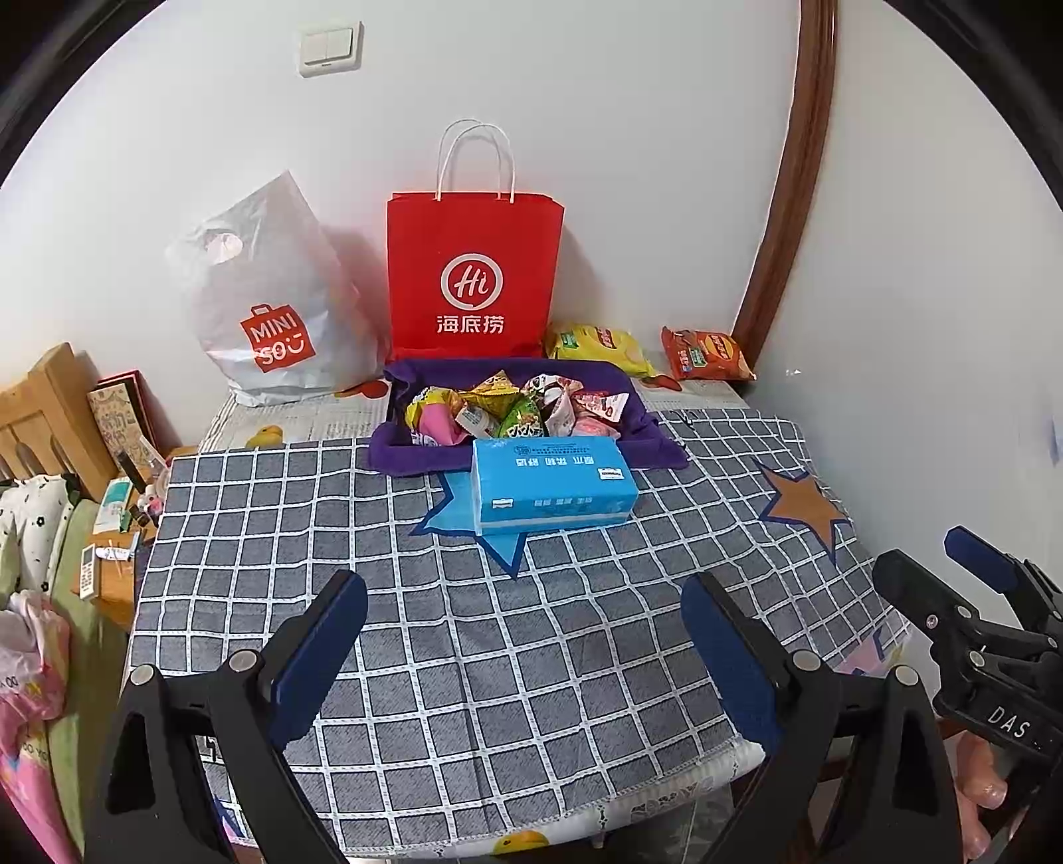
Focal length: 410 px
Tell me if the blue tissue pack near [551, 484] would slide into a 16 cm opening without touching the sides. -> yes
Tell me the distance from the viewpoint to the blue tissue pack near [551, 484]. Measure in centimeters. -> It's 38.1 cm away.
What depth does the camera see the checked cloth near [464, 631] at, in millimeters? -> 315 mm or so.
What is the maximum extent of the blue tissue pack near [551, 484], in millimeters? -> It's 158 mm long.
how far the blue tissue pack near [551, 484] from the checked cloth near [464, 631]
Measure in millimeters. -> About 154 mm, straight-line.
